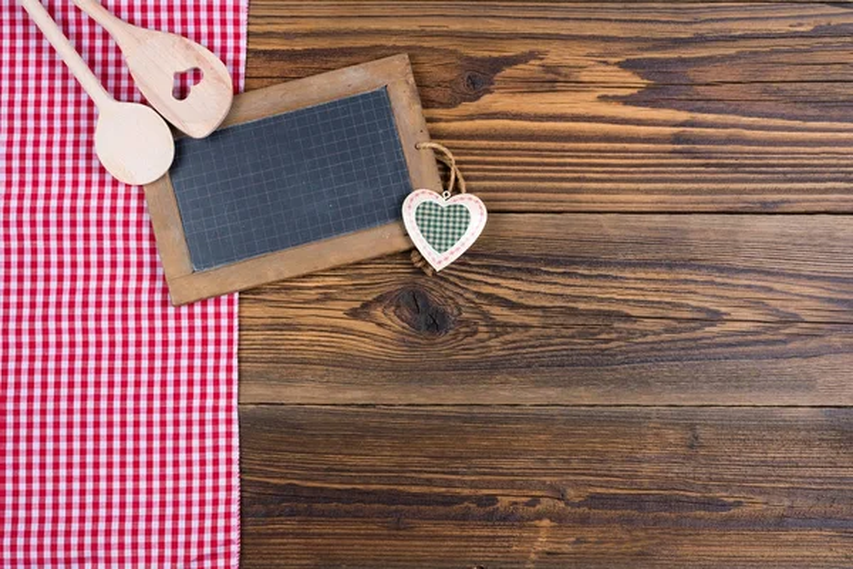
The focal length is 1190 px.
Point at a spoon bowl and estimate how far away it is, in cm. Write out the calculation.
Location: (134, 142)
Edge pixels: (105, 105), (159, 177)
Apparent size = sqrt((159 - 105)^2 + (177 - 105)^2) = 90 px
Real size: about 6.5 cm
Distance = focal length * real size / apparent size = 1190 * 6.5 / 90 = 85.9 cm
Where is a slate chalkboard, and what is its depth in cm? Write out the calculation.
Location: (293, 182)
Edge pixels: (162, 256), (421, 111)
Apparent size = sqrt((421 - 162)^2 + (256 - 111)^2) = 297 px
Real size: about 22.0 cm
Distance = focal length * real size / apparent size = 1190 * 22.0 / 297 = 88.1 cm
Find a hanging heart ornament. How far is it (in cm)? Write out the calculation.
Location: (444, 216)
Edge pixels: (441, 269), (445, 148)
Apparent size = sqrt((445 - 441)^2 + (269 - 148)^2) = 121 px
Real size: about 9.0 cm
Distance = focal length * real size / apparent size = 1190 * 9.0 / 121 = 88.5 cm
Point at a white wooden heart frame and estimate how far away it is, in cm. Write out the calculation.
Location: (444, 202)
Edge pixels: (403, 221), (484, 226)
Apparent size = sqrt((484 - 403)^2 + (226 - 221)^2) = 81 px
Real size: about 6.0 cm
Distance = focal length * real size / apparent size = 1190 * 6.0 / 81 = 88.1 cm
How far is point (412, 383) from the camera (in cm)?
90.1
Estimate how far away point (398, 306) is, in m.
0.902
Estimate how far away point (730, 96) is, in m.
0.908
